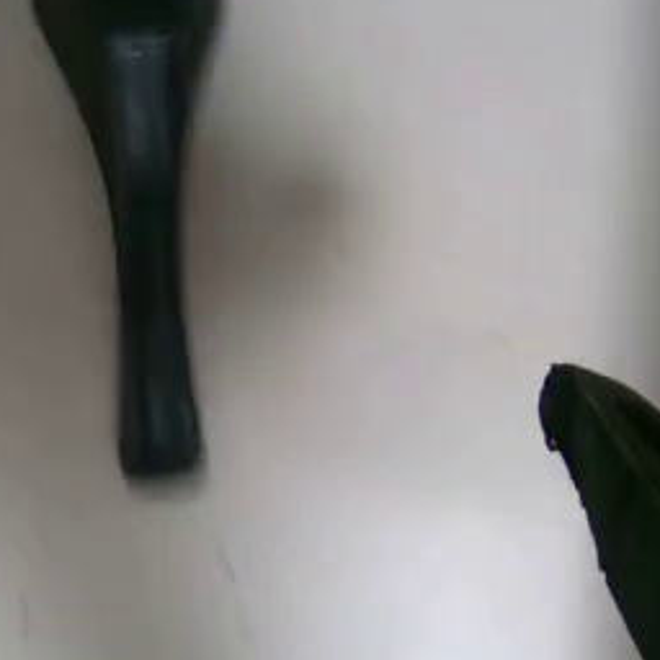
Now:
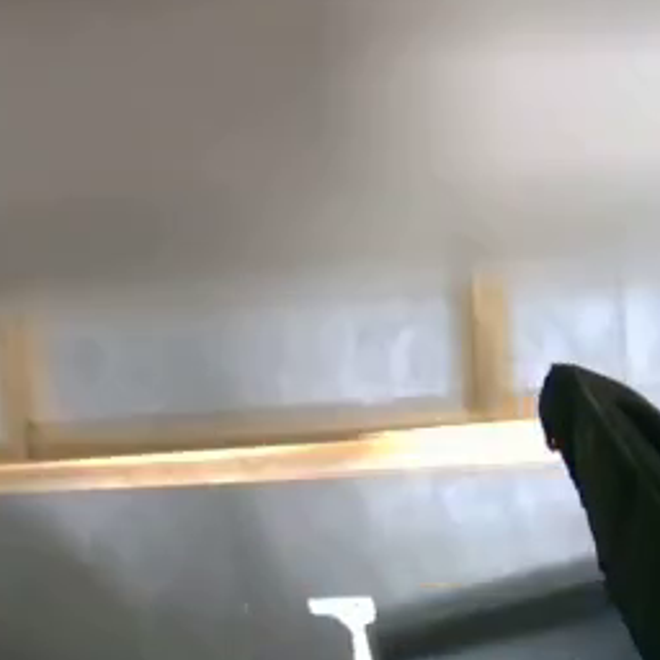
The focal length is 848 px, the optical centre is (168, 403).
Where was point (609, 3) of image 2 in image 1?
[535, 297]
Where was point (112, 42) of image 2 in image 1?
[0, 271]
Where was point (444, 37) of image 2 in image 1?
[361, 310]
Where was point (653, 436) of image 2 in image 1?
on the gripper
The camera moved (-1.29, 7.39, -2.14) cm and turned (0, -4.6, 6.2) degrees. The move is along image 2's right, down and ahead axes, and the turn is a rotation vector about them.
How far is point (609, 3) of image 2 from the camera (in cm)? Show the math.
Same point in image 1: (535, 297)
Lens distortion: small
Corrected for the turn = (535, 297) rotated by (0, 4.6, -6.2) degrees = (604, 249)
Disparity in y = 249 - 3 = 246 px
Pixels from centre = 249 - 403 = -154 px
Depth = (focal length * move down - pixels from centre * move ahead) / disparity = (848 * 7.39 - (-154) * (-2.14)) / 246 = (6266.72 - 329.56) / 246 = 5937.16 / 246 = 24.1 cm
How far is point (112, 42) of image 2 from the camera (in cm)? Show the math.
Same point in image 1: (0, 271)
Lens distortion: small
Corrected for the turn = (0, 271) rotated by (0, 4.6, -6.2) degrees = (57, 288)
Disparity in y = 288 - 42 = 246 px
Pixels from centre = 288 - 403 = -115 px
Depth = (focal length * move down - pixels from centre * move ahead) / disparity = (848 * 7.39 - (-115) * (-2.14)) / 246 = (6266.72 - 246.1) / 246 = 6020.62 / 246 = 24.5 cm
